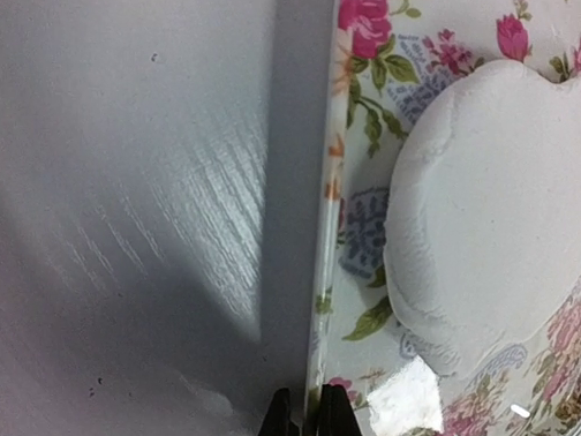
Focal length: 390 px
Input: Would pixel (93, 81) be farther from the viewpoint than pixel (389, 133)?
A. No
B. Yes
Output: A.
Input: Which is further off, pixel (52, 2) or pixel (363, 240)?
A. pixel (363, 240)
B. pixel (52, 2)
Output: A.
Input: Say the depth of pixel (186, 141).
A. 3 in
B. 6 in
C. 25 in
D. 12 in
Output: A.
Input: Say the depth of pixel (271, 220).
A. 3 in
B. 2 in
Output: A.
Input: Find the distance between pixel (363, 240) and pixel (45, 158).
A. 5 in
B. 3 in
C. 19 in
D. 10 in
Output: B.
